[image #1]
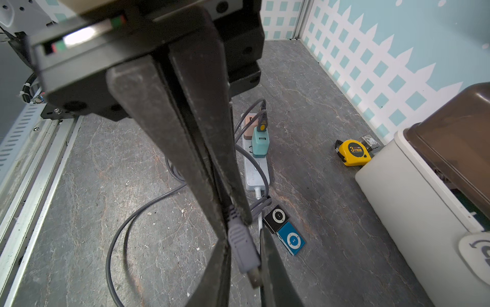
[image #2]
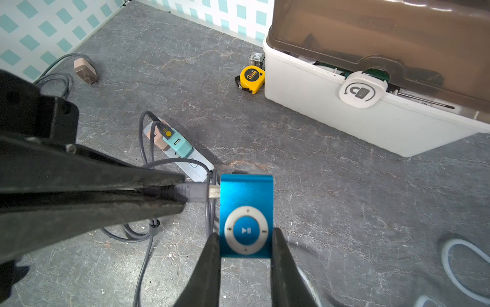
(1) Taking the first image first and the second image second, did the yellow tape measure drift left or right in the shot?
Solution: left
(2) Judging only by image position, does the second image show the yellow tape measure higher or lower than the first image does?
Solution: higher
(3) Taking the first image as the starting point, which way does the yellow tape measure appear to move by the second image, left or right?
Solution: left
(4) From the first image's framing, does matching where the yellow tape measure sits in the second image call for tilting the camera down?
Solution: yes
